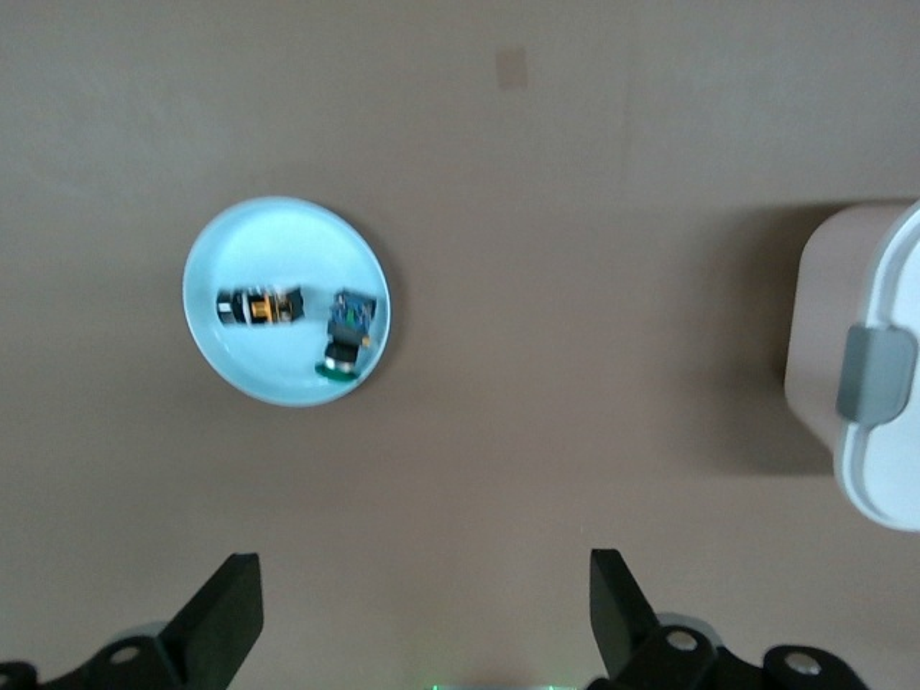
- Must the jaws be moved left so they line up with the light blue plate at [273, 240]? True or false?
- true
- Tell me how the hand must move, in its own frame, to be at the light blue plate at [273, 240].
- left by 6.2 in; up by 5.1 in; forward by 13.3 in
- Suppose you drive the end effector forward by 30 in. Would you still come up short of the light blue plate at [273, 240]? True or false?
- false
